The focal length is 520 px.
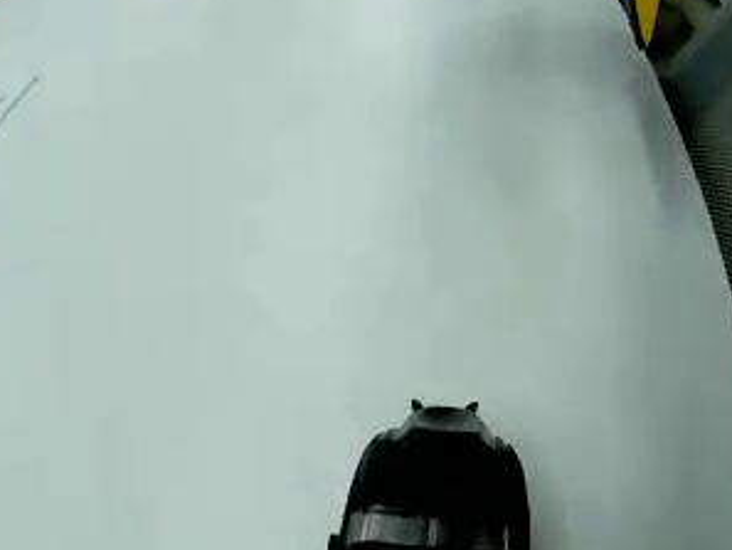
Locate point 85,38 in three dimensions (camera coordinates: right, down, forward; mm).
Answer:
(-324, -268, 485)

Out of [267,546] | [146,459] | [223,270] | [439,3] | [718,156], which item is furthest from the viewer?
[439,3]

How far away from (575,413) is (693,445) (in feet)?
0.177

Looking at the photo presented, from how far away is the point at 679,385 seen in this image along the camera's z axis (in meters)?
0.190

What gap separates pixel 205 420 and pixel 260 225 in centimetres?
10.5

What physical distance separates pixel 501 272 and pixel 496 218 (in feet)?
0.110

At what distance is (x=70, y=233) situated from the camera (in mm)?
294

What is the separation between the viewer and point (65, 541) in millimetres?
185

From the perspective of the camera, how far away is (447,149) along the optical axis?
0.288 metres

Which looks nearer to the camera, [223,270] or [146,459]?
[146,459]

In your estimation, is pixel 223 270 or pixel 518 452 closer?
pixel 518 452

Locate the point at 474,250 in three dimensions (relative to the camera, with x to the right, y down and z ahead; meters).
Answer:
(0.051, -0.012, 0.244)

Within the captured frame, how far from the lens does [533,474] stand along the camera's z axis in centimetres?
18.0

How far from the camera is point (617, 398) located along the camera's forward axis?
0.629 feet

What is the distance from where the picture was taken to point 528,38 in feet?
1.179

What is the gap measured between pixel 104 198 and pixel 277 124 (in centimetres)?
12.1

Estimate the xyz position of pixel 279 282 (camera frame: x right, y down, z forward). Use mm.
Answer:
(-41, 3, 247)

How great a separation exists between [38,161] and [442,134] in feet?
1.021

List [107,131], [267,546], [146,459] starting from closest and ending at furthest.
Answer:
[267,546], [146,459], [107,131]

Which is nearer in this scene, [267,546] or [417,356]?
[267,546]

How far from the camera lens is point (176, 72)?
1.270 feet

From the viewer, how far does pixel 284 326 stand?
0.764ft

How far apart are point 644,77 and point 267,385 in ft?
1.065
